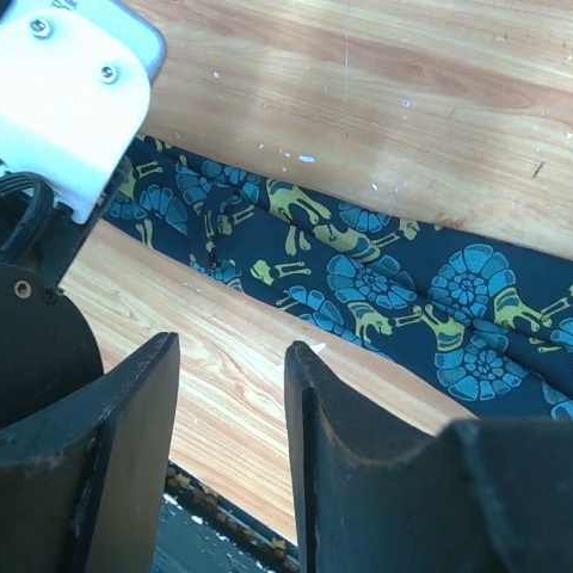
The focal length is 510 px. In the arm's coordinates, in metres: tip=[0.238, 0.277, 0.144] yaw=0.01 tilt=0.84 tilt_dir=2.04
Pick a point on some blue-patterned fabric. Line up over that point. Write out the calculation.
Blue-patterned fabric: at (470, 307)
Where the gripper would land: (344, 289)
Offset right in the image ≈ 0.057 m
Offset up in the image ≈ -0.007 m
Image right, in the arm's axes = (cos(yaw), sin(yaw)) = (cos(0.01), sin(0.01)) = (1.000, 0.010)
Image up, in the arm's axes = (-sin(yaw), cos(yaw)) = (-0.010, 1.000)
Move = offset right × image right + offset up × image up = 0.057 × (1.000, 0.010) + (-0.007) × (-0.010, 1.000) = (0.057, -0.006) m
Goal = tip + move = (0.238, 0.277) + (0.057, -0.006) = (0.295, 0.271) m
Distance to move = √(0.057² + (-0.006)²) = 0.057 m
Lined up already (within 0.02 m)? 0.057 ≥ 0.02, so no
